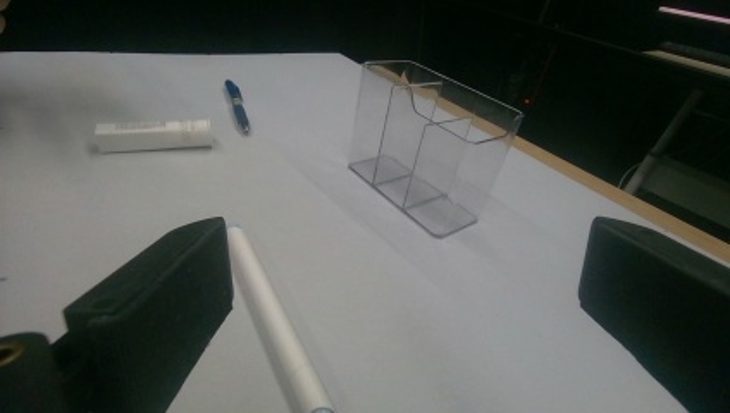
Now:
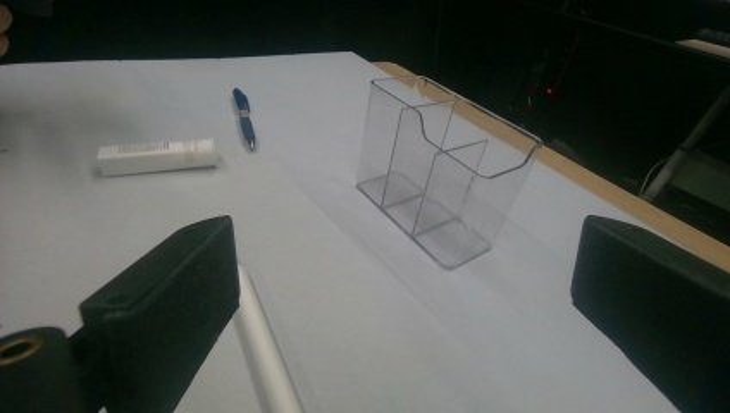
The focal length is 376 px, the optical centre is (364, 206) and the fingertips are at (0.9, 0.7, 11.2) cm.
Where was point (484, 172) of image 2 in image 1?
[472, 139]
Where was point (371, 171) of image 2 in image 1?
[362, 153]
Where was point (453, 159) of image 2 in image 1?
[442, 128]
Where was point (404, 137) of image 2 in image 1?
[393, 120]
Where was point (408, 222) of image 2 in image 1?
[399, 197]
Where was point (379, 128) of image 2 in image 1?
[370, 108]
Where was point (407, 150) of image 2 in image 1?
[395, 135]
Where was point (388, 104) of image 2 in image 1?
[379, 84]
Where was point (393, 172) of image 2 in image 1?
[383, 156]
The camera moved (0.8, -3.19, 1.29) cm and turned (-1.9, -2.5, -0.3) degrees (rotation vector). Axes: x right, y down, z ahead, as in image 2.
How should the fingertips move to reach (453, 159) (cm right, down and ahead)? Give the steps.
In image 1: (442, 128)
Lens distortion: small
With the camera's turn undone = (442, 128) rotated by (1.9, 2.5, 0.3) degrees = (460, 114)
Parallax in y = 114 - 159 = -45 px
Pixels from centre = 114 - 206 = -92 px
Depth = (focal length × move down - pixels from centre × move ahead) / parallax = (376 × (-3.19) - (-92) × 1.29) / (-45) = (-1199.44 - (-118.68)) / (-45) = -1080.76 / (-45) = 24.0 cm
Right of the camera = (x - centre x) × depth / focal length = (453 - 364) × 24.0 / 376 = 5.7 cm
Down from the camera = (y - centre y) × depth / focal length = (159 - 206) × 24.0 / 376 = -3.0 cm
Offset = (right, down, depth) - fingertips = (5.7, -3.0, 24.0) - (0.9, 0.7, 11.2) = (4.8, -3.7, 12.8) cm
Between the fingers? no
